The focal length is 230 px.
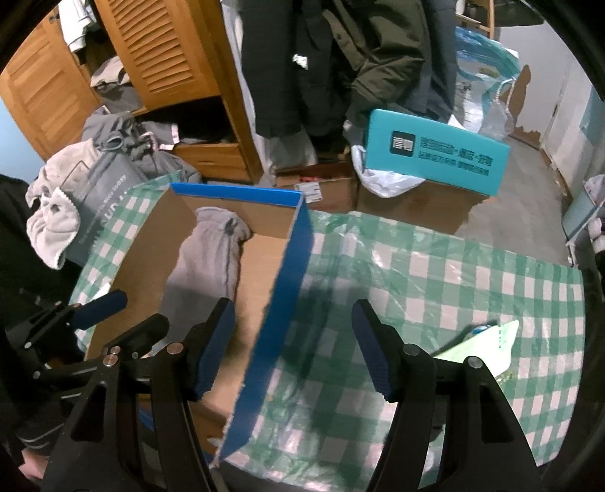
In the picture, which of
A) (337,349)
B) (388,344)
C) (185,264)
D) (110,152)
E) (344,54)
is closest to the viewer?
(388,344)

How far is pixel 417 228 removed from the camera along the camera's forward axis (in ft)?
1.044

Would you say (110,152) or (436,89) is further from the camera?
(110,152)

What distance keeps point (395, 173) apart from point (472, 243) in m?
0.235

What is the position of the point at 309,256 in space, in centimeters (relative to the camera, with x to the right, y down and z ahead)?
(2.4, 1.6, 33.4)

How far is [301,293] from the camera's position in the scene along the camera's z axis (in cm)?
31.2

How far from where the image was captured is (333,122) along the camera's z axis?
1.666ft

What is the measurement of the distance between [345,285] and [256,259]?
139 mm

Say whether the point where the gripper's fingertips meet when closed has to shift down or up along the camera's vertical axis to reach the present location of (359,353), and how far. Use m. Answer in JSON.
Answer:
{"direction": "down", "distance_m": 0.100}

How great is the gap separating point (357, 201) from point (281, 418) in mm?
648

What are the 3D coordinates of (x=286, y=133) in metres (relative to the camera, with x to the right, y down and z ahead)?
(-0.015, -0.275, 0.530)

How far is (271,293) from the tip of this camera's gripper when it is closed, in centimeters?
7.5

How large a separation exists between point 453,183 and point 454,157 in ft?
0.210

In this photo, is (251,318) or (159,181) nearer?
(251,318)

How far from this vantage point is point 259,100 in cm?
48.3

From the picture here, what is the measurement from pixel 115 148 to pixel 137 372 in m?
0.656

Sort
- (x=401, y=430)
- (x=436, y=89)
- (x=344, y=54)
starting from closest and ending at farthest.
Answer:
1. (x=401, y=430)
2. (x=436, y=89)
3. (x=344, y=54)

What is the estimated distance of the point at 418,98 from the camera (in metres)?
0.368

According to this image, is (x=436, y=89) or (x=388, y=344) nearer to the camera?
(x=388, y=344)

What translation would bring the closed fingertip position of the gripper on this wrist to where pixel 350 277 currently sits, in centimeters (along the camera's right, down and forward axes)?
(7.6, 0.8, 17.5)

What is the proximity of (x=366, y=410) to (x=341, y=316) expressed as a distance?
5.14 inches

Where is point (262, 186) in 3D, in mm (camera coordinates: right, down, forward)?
(-121, -239, 924)

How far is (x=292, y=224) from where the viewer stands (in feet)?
0.765

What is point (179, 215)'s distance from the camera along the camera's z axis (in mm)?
355

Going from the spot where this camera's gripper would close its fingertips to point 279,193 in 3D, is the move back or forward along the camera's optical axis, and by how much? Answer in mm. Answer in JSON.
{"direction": "forward", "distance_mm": 137}

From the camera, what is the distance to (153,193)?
0.479 metres

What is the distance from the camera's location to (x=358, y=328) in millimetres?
102
